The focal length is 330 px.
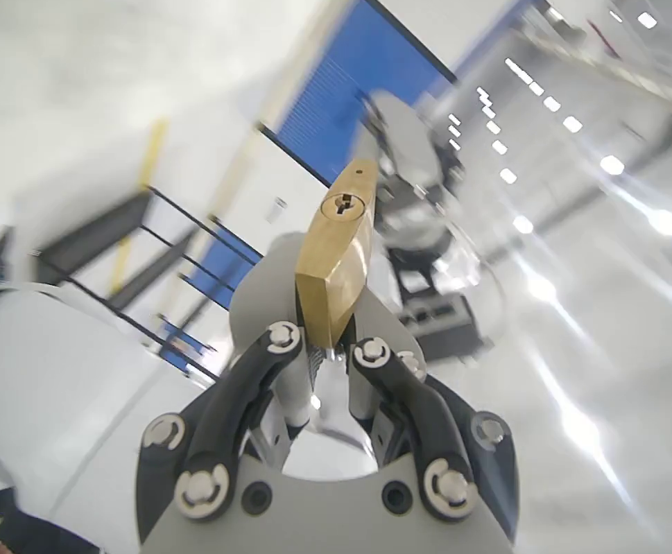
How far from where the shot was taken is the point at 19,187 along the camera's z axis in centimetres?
24.0

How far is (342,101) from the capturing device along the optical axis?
2.911 meters

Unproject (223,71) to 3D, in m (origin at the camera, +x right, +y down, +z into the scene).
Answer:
(-0.138, -0.253, 0.396)

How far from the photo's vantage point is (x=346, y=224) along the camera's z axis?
4.26 inches

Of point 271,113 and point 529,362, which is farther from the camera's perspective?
point 529,362

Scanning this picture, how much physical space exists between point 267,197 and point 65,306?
357.4 centimetres

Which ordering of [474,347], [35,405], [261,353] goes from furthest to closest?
[35,405]
[474,347]
[261,353]

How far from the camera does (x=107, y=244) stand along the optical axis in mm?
2043

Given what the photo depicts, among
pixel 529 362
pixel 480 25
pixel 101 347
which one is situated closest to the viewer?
pixel 101 347

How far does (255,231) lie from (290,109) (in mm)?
1621

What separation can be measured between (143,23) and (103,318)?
0.382 meters

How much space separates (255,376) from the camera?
7.9 centimetres

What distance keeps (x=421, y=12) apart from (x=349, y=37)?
22.57 inches

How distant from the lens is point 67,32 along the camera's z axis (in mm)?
175

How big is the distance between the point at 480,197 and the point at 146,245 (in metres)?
5.789

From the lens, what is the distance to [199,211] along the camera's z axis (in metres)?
3.656

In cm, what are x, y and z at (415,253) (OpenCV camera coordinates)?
(6.9, -2.1, 29.2)

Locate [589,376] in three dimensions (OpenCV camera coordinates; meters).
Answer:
(4.390, 1.732, 5.597)

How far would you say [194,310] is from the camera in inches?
78.37

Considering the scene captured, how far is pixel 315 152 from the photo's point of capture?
128.95 inches

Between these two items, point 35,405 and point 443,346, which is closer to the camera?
point 443,346

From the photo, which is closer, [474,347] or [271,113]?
[474,347]

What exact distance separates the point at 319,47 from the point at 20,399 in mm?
3134
